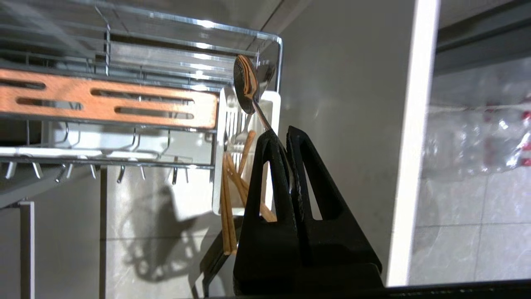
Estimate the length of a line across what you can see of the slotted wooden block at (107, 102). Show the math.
True size ≈ 4.3 cm
Opposite edges: (106, 120), (109, 81)
Size in pixels = √((109 - 106)² + (120 - 81)²) = 39 px
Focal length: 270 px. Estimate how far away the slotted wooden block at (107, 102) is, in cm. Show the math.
Depth = focal length · true size / size in pixels = 270 · 4.3 / 39 = 29.8 cm
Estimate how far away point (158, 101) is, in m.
0.31
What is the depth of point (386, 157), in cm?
18.3
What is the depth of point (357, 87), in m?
0.22
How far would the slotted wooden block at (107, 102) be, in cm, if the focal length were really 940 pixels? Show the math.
Depth = focal length · true size / size in pixels = 940 · 4.3 / 39 = 103.6 cm
